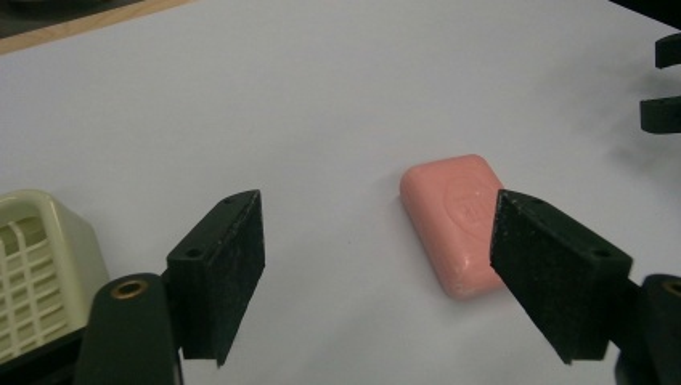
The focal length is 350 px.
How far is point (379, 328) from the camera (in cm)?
17.5
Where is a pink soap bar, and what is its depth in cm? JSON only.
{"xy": [450, 188], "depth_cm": 19.3}
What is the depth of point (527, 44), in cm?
32.7
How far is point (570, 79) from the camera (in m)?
0.298
